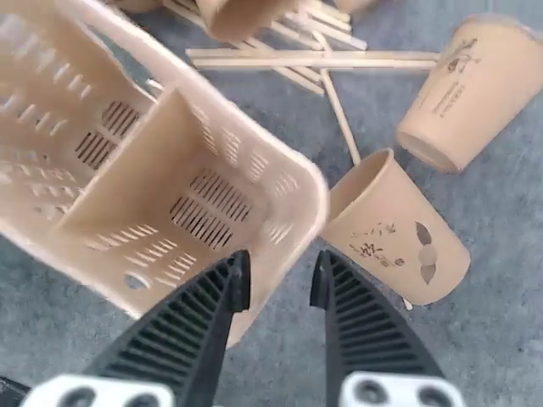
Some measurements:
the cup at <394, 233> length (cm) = 10.6
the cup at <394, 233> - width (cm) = 5.9
